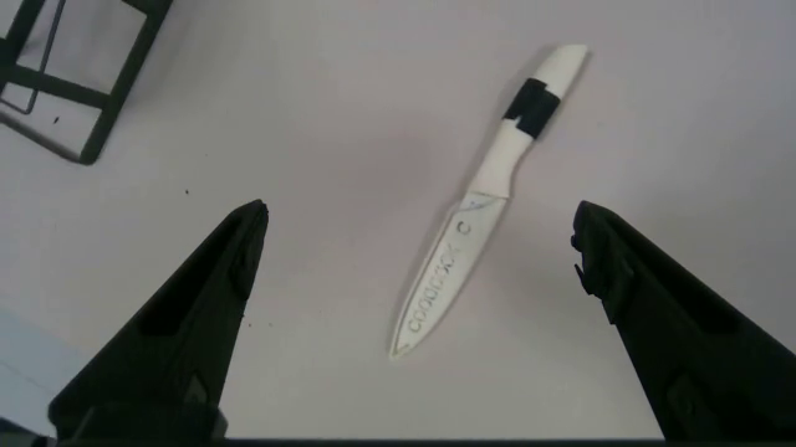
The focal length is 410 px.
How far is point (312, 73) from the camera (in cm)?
26.0
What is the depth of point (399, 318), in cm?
24.0
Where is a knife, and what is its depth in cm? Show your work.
Position in the image: (465, 230)
Opposite edges: (397, 358), (566, 45)
Apparent size = √((566 − 397)² + (358 − 45)²) = 356 px
Actual size ≈ 20.2 cm
Distance from the camera = focal length × actual size ÷ apparent size = 410 × 20.2 ÷ 356 = 23.3 cm
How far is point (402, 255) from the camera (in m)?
0.242
